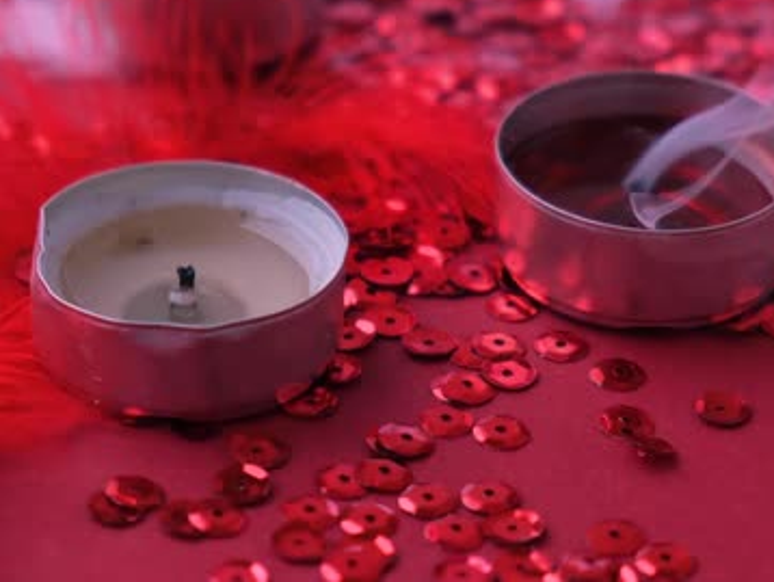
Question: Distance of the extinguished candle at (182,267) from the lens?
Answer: 0.342 m

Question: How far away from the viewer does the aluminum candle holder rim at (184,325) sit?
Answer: 0.328 m

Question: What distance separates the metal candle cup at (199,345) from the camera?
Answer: 0.327 m

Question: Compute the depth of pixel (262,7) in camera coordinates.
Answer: 0.401 m

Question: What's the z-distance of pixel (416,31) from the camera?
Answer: 0.422 m

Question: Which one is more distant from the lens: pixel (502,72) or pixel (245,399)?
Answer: pixel (502,72)

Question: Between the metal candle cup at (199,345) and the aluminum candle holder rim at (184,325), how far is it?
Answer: 0.003 m

